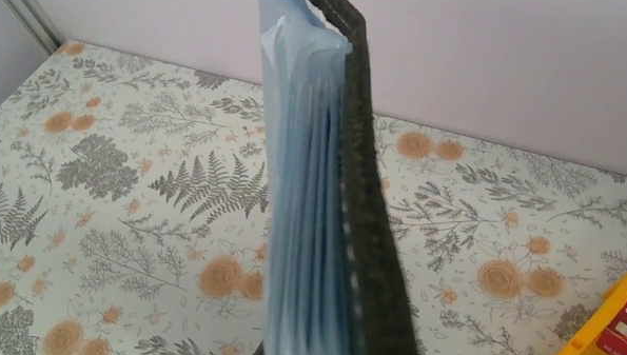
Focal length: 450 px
Checking: how far is the point at [141, 341] from my camera right now, in centimeters? -> 44.4
Please estimate how far the point at [141, 341] lies from the point at [229, 267]. Use centimeters. -> 11.2
At what distance from the camera does the point at [435, 335] appear, in centimeters? -> 40.8
The point at [357, 139] or the point at [229, 267]: which one is nearer the camera? -> point at [357, 139]
Identify the one closer to the camera: the point at [345, 216] or the point at [505, 110]. -> point at [345, 216]
How far does the camera sit from the point at [462, 102], in centimeters? -> 49.5
